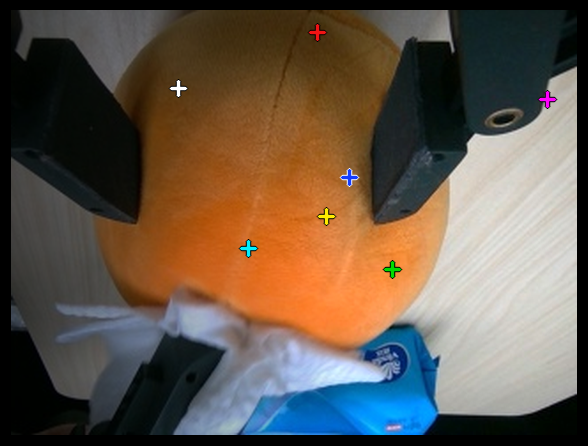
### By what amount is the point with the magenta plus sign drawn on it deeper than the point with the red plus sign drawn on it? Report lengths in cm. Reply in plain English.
With the point with the red plus sign drawn on it set to zero depth, the point with the magenta plus sign drawn on it sits at 8.3 cm.

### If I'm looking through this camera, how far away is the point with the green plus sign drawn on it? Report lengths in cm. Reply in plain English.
The z-distance from the camera to the point with the green plus sign drawn on it is 9.7 cm.

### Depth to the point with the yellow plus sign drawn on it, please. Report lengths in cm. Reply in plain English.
The point with the yellow plus sign drawn on it sits 8.6 cm from the camera.

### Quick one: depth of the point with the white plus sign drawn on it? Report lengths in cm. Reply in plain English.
Relative to the camera, the point with the white plus sign drawn on it sits at a depth of 8.5 cm.

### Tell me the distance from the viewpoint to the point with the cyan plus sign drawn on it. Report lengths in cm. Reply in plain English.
The estimated depth of the point with the cyan plus sign drawn on it from the camera is 8.5 cm.

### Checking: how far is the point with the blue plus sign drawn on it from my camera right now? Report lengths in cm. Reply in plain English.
The camera sees the point with the blue plus sign drawn on it at a depth of 8.8 cm.

